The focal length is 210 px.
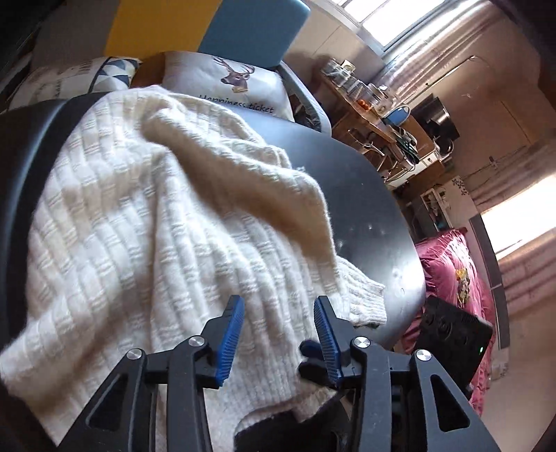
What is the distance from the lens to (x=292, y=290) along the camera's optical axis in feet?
0.70

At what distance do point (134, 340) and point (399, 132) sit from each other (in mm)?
2001

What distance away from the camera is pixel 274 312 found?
18.6 centimetres

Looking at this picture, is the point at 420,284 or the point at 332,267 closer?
the point at 332,267

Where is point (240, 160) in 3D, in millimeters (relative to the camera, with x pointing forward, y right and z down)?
(221, -40, -91)

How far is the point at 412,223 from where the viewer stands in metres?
2.26

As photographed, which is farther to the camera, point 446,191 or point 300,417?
point 446,191

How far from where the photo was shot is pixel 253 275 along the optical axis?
0.599ft

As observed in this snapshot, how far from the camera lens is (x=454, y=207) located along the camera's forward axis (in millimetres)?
1974

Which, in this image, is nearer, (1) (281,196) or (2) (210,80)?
(1) (281,196)

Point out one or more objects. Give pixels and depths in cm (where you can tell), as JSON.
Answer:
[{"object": "dark round table", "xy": [365, 195], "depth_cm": 53.9}, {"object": "pink bedcover", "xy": [455, 278], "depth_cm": 76.7}, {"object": "cream knitted sweater", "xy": [156, 216]}]

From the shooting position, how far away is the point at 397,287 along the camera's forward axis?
0.45m

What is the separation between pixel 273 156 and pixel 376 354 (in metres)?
0.25

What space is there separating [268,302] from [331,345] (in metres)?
0.11

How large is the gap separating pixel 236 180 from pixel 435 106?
2.51m

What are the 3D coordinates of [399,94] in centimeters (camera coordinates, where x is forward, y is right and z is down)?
(108.0, 87.9, -108.2)

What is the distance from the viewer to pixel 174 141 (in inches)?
8.69

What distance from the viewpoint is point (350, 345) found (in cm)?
7.7
